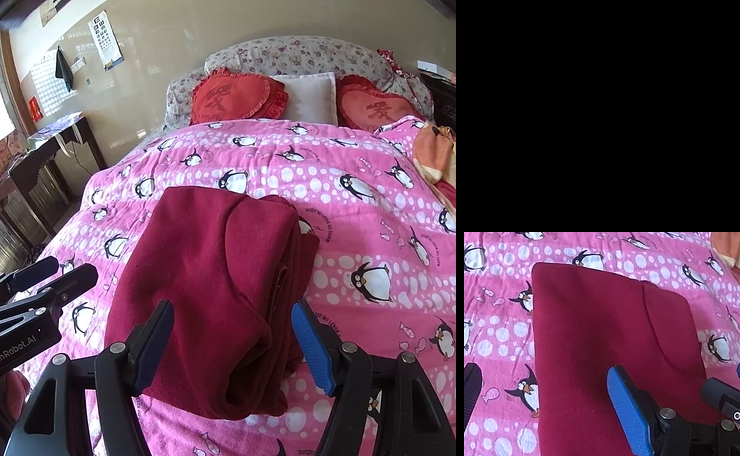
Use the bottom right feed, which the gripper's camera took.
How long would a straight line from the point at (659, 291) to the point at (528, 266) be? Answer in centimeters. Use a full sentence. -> The actual distance between the point at (659, 291) and the point at (528, 266) is close to 20.1 centimeters.
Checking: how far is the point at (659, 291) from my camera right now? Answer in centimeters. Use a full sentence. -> The point at (659, 291) has a depth from the camera of 26.6 centimeters.
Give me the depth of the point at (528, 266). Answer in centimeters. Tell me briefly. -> The point at (528, 266) sits 32.2 centimeters from the camera.
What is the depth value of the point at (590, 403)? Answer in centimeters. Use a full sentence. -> The point at (590, 403) lies at roughly 17.3 centimeters from the camera.
